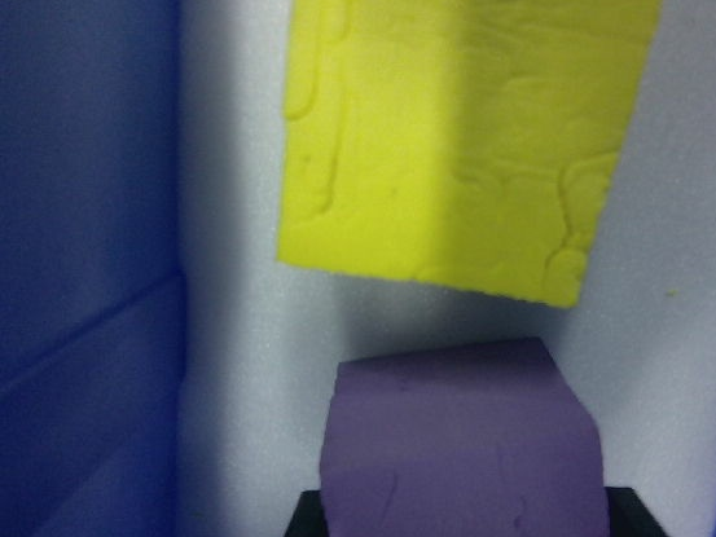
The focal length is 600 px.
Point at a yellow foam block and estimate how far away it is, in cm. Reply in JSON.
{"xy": [458, 118], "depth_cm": 10.2}
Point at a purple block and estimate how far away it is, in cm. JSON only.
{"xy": [464, 500], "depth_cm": 12.0}
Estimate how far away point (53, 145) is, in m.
0.111
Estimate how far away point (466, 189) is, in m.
0.104
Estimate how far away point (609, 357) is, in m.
0.180
